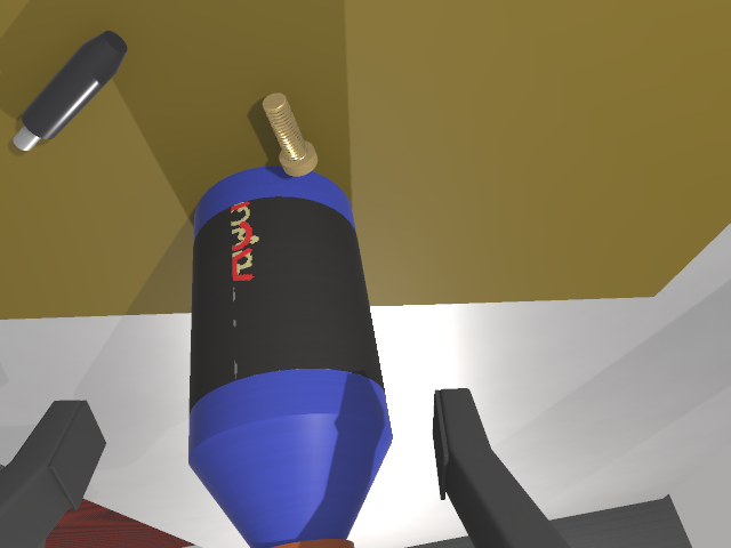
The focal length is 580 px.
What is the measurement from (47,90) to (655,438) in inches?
24.64

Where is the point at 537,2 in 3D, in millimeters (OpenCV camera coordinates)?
(51, -80, 170)

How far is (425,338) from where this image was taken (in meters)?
0.34

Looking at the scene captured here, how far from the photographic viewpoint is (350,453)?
161mm

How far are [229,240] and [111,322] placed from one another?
118 mm

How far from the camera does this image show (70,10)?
152 millimetres

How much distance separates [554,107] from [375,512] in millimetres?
587

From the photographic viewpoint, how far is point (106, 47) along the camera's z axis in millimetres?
152

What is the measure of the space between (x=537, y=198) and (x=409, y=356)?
0.14 m

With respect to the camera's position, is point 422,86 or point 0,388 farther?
point 0,388

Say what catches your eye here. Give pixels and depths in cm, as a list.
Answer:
- bottle (283, 360): 16.3 cm
- plug (71, 89): 15.9 cm
- bolt (289, 137): 18.6 cm

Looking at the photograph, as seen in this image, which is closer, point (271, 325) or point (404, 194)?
point (271, 325)

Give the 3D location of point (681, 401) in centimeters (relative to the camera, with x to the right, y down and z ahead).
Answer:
(27.7, 11.2, 50.8)

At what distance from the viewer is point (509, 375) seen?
0.40 m

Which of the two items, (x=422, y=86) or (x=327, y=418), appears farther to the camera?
(x=422, y=86)

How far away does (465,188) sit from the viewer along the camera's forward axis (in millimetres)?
233

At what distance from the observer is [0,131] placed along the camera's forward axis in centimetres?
17.9

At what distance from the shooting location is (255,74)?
17.6cm
